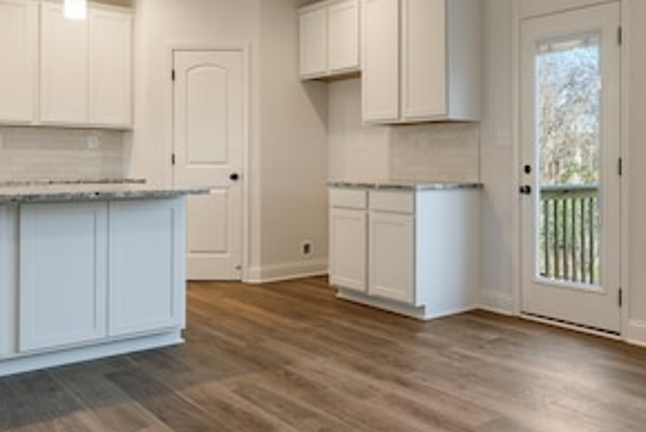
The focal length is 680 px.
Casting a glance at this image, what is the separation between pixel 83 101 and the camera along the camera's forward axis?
6.44m

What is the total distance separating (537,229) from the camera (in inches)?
174

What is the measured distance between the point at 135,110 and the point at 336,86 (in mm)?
1803

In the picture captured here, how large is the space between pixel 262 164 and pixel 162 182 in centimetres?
88

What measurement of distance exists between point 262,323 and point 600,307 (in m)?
2.21

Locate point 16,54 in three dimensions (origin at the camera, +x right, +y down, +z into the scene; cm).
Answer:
(-242, -135, 618)

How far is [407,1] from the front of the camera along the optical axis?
4945 mm

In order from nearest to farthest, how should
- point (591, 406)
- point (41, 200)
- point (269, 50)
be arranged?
point (591, 406)
point (41, 200)
point (269, 50)

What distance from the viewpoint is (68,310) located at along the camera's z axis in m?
4.06

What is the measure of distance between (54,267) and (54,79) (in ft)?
9.39

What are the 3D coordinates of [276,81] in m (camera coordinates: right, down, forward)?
(-0.38, -1.22, 6.28)

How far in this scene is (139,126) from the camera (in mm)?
6545

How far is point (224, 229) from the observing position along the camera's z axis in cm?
632

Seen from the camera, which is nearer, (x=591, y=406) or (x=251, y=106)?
(x=591, y=406)

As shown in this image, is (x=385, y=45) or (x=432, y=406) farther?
(x=385, y=45)

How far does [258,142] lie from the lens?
6.23 m

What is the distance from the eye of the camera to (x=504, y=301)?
473cm

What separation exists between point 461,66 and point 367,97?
3.27 feet

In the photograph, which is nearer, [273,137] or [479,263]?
[479,263]

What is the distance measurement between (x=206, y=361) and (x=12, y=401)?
0.88 metres

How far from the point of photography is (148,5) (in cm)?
634

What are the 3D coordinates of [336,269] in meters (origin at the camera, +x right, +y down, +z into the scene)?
(0.14, 0.40, 5.44)

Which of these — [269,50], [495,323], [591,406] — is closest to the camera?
[591,406]
